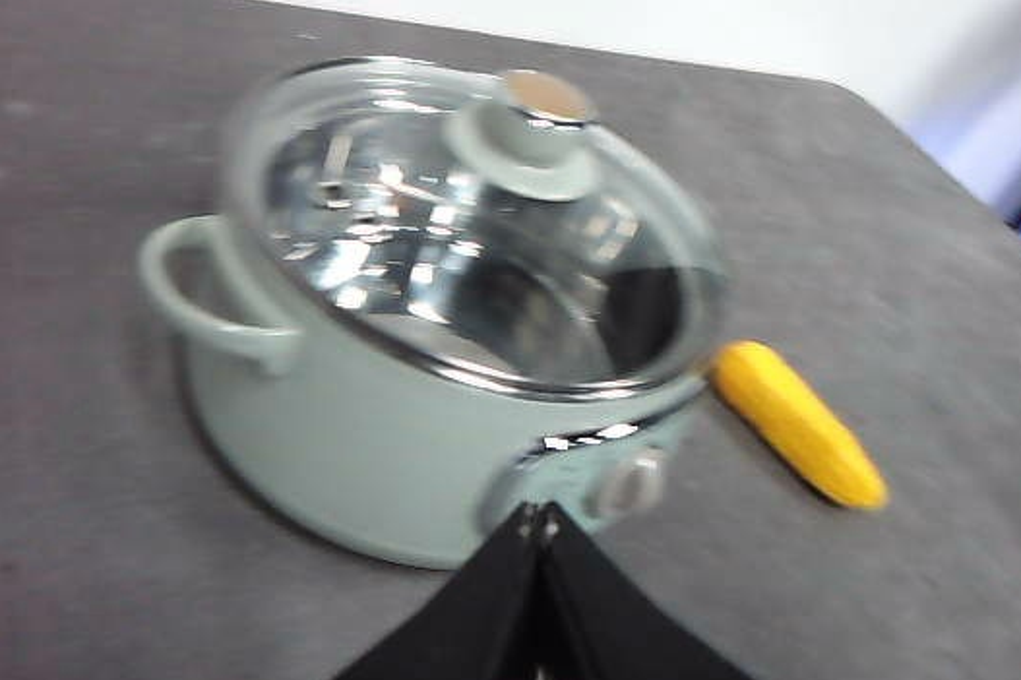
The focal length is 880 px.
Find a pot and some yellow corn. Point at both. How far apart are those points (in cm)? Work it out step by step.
Pot: at (442, 322), depth: about 52.8 cm
Yellow corn: at (758, 382), depth: about 57.2 cm
Difference across the image: about 20.4 cm
Depth difference = 57.2 - 52.8 = 4.4 cm
Straight-line distance = sqrt(difference across the image^2 + depth difference^2) = sqrt(20.4^2 + 4.4^2) = 20.9 cm
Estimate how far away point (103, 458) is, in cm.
39.7
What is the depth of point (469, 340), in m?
0.530
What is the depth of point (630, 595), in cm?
9.9
